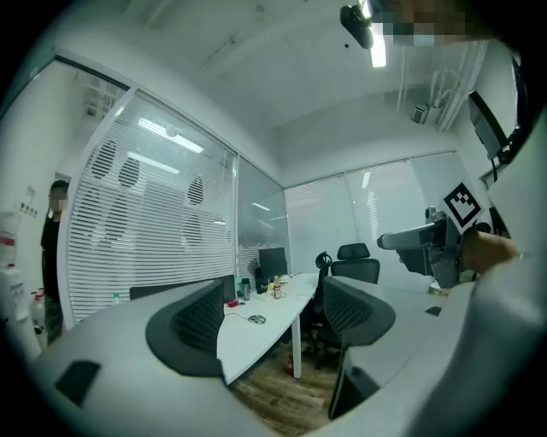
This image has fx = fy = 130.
Length of the straight line joining the surface at (327, 107) and the mouse located at (256, 318)? I need it in metres. Round it. Number only. 3.4
Camera-wise, the surface at (344, 132) or the mouse located at (256, 318), which is closer? mouse located at (256, 318)
how far away is the surface at (312, 155) from the camera in this shot
I need it in metres. Round it. Number only. 2.2
How far is the surface at (182, 136) from where the picture was taken? I need it in metres. Round it. Number only. 0.9
Estimate the camera's range to the surface at (327, 107). I need it in metres. Round it. Number only. 2.1
Who's closer to the camera, the surface at (367, 280) or the surface at (271, 121)? surface at (367, 280)
